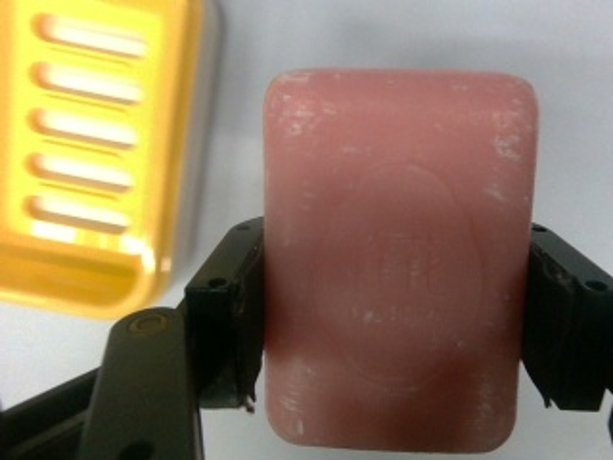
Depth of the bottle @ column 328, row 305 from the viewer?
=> not in this picture
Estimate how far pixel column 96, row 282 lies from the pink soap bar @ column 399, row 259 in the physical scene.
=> approximately 5.6 inches
